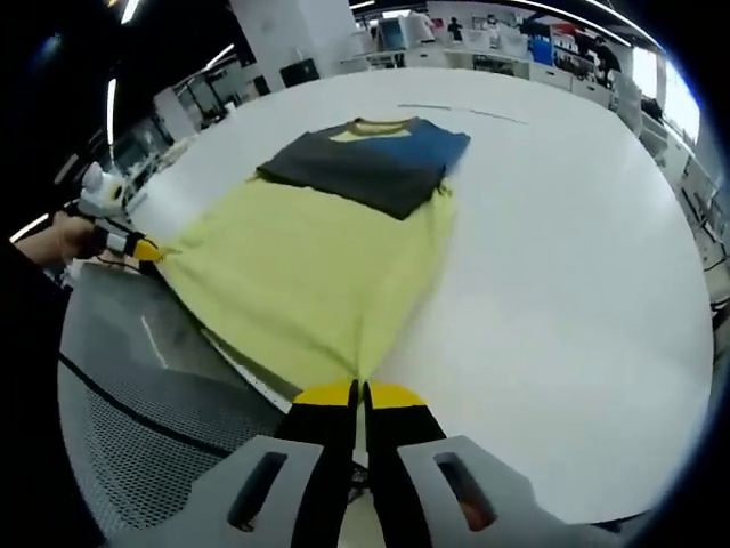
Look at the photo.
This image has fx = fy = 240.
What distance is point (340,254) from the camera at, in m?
around 0.225 m
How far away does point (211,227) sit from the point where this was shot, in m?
around 0.314 m
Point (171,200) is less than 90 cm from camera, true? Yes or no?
yes
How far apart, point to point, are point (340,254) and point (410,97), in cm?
around 51.8 cm
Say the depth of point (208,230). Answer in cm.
around 31.1 cm
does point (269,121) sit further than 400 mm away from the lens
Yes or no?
yes
